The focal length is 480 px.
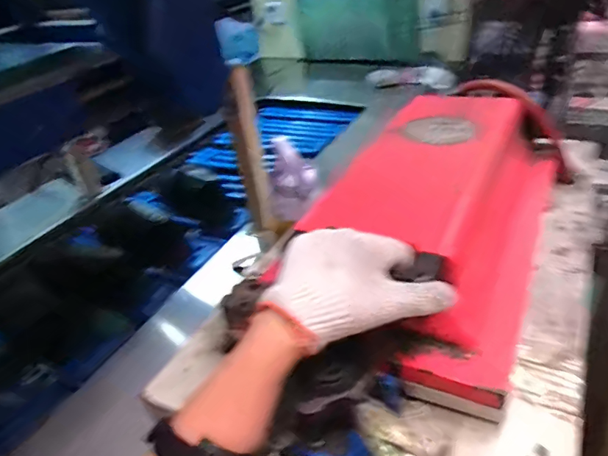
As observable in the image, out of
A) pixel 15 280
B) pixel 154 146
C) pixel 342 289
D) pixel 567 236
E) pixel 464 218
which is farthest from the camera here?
pixel 154 146

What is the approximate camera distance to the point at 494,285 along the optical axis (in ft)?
1.598

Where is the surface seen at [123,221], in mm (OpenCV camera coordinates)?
(-454, -18, 1234)

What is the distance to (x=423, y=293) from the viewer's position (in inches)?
15.10

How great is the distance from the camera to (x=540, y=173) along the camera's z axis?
704 millimetres

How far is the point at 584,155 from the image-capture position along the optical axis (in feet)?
2.726

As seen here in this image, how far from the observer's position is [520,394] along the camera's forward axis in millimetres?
434

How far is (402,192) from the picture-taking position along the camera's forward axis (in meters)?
0.522

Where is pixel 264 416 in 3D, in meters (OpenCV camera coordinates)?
(-0.030, 0.142, 0.365)

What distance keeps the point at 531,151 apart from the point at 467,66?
3.093 ft

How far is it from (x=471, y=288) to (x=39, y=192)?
1158 millimetres

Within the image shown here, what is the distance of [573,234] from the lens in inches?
24.75

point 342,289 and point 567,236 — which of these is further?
point 567,236

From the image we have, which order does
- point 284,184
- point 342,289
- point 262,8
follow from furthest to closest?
point 262,8
point 284,184
point 342,289

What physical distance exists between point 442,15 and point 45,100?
1.593 m

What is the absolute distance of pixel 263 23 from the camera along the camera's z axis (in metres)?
2.025

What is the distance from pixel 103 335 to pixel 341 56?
1.604 meters

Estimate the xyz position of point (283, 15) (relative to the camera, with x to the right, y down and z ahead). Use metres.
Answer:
(-0.084, -0.887, 2.019)

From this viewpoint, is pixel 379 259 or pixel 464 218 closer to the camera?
pixel 379 259

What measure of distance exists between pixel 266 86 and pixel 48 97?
150.7cm

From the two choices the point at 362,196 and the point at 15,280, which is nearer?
the point at 362,196

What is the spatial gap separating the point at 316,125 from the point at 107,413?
3.439 ft

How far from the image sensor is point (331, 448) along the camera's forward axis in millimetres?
398
